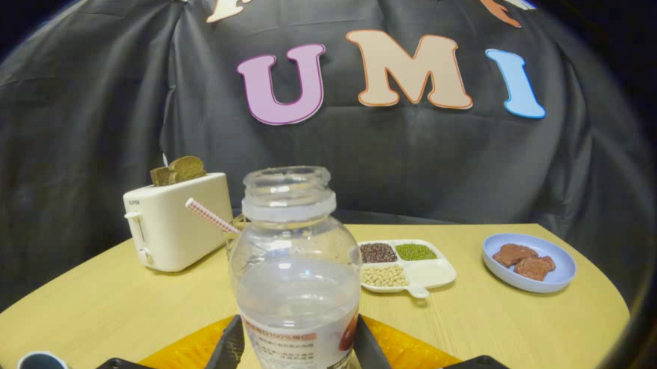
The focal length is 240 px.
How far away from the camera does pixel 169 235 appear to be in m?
0.327

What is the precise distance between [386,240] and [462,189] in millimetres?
388

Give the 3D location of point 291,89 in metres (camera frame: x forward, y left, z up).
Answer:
(0.729, 0.108, 0.355)

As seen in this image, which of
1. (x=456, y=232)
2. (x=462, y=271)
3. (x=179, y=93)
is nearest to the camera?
(x=462, y=271)

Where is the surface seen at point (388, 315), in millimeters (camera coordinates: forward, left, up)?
(231, -72, -165)

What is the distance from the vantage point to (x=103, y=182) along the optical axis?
581 millimetres

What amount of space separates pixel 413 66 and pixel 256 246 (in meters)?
0.749

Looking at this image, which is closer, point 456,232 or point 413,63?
point 456,232

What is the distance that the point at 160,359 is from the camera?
0.059 metres

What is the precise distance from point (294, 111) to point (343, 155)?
0.727 ft

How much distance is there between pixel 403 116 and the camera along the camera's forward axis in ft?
2.150

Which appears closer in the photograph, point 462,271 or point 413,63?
point 462,271

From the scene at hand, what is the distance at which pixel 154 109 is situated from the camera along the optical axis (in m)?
0.773

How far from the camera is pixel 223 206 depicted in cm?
47.6

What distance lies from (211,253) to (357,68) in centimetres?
68.9

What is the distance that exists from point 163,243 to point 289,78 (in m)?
0.663

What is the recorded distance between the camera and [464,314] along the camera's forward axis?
21.5 cm

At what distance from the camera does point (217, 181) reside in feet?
1.509

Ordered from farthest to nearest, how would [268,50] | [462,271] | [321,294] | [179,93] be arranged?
[179,93]
[268,50]
[462,271]
[321,294]

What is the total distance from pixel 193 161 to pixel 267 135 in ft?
1.136

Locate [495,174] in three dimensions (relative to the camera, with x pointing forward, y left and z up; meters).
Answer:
(0.597, -0.489, 0.059)

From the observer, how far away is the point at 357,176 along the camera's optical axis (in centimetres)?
71.7
